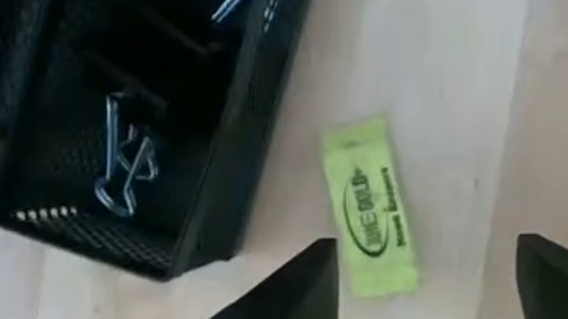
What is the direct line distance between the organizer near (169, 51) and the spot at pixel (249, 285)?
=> 7.2 cm.
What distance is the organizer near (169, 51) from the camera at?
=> 15.1 cm.
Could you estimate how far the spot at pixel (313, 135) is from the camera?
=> 15.2 cm.
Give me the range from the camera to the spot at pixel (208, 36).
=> 15.2 cm.
